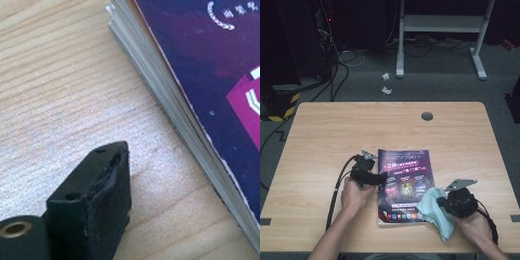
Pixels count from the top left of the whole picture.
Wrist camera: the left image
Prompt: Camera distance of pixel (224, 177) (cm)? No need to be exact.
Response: 10

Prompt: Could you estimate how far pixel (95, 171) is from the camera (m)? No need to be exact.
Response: 0.08

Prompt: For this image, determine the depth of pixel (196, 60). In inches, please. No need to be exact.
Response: 4

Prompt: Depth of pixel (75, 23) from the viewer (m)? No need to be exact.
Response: 0.14

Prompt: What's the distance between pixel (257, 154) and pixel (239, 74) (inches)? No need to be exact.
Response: 1

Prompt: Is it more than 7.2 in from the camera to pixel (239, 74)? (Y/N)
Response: N.

